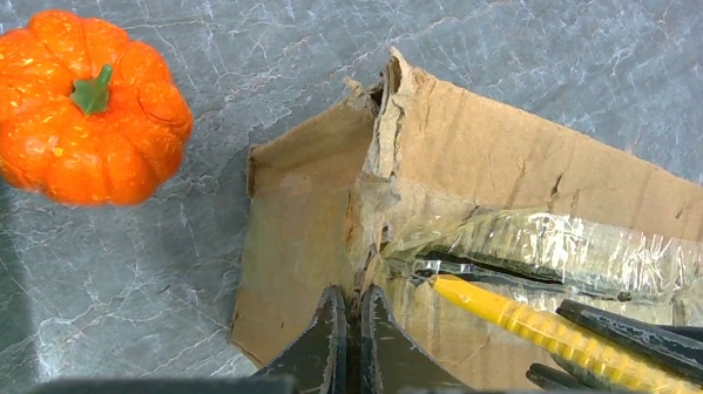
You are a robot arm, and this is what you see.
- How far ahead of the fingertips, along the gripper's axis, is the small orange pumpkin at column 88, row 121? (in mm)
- approximately 67 mm
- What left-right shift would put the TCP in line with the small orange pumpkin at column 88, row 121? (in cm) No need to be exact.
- left by 10 cm
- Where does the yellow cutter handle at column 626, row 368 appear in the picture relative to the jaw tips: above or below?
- below
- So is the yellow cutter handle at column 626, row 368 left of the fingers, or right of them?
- right
